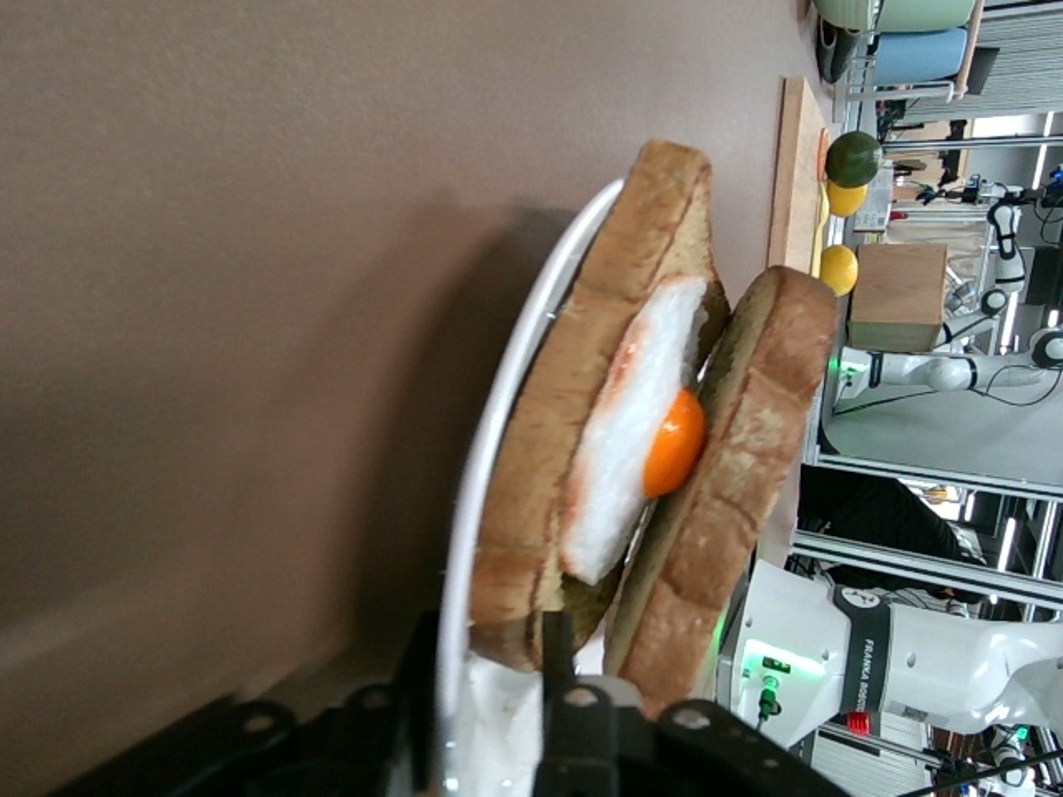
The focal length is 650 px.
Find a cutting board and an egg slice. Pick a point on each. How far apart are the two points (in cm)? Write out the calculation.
Cutting board: at (794, 195), depth ~ 61.4 cm
Egg slice: at (643, 432), depth ~ 16.0 cm
Gap in the image plane ~ 30.4 cm
Depth gap = 61.4 - 16.0 = 45.4 cm
Distance = sqrt(gap in the image plane**2 + depth gap**2) = sqrt(30.4**2 + 45.4**2) = 54.6 cm
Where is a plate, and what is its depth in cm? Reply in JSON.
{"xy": [489, 704], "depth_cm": 16.2}
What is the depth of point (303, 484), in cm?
12.6
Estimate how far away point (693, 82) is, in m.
0.326
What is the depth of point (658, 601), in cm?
16.0
